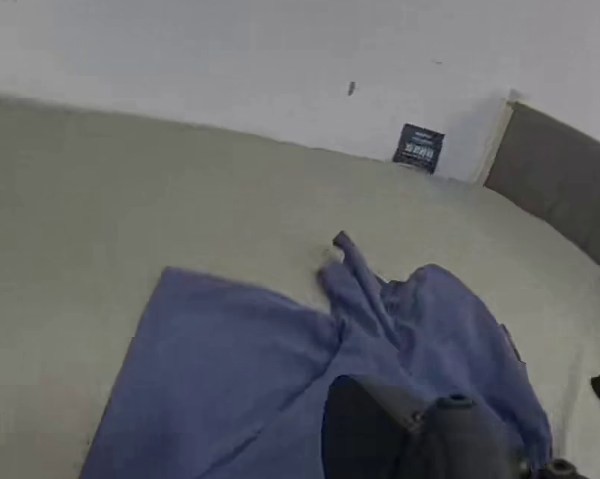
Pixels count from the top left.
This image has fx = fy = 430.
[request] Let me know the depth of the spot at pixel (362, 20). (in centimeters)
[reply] 110.3 centimeters
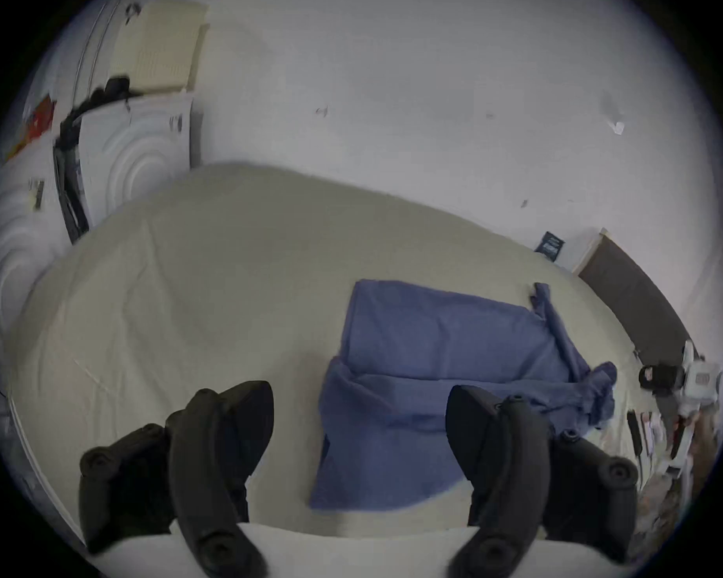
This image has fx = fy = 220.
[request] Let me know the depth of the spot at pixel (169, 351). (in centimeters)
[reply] 18.9 centimeters
